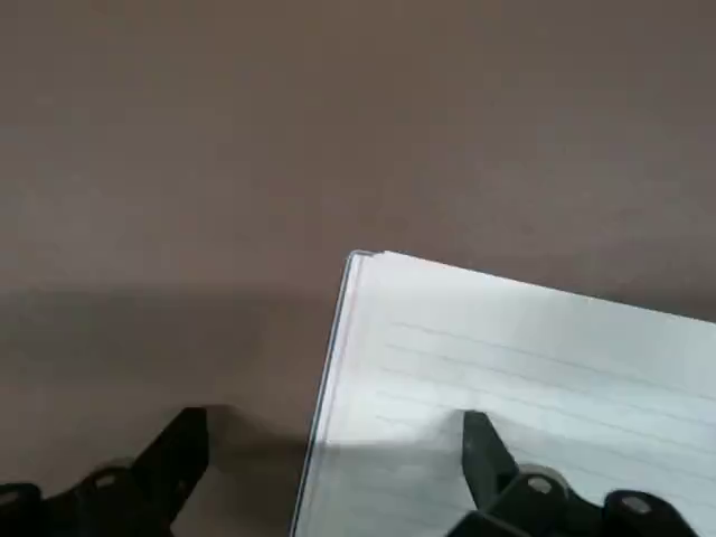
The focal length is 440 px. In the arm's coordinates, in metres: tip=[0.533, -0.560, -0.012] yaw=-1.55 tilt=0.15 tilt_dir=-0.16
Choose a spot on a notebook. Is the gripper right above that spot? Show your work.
Notebook: at (595, 391)
Going straight down, the gripper lands at: (337, 415)
Error right in the image ~ 0.084 m
Error up in the image ~ 0.013 m
Image right, in the arm's axes = (cos(yaw), sin(yaw)) = (cos(-1.55), sin(-1.55)) = (0.021, -1.000)
Image up, in the arm's axes = (-sin(yaw), cos(yaw)) = (1.000, 0.021)
Move = error right * image right + error up * image up = 0.084 * (0.021, -1.000) + 0.013 * (1.000, 0.021) = (0.015, -0.084) m
New position = tip + move = (0.533, -0.560) + (0.015, -0.084) = (0.548, -0.644) m
Length of the move = sqrt(0.015**2 + (-0.084)**2) = 0.085 m
Lined up (within 0.02 m)? 0.085 >= 0.02, so no
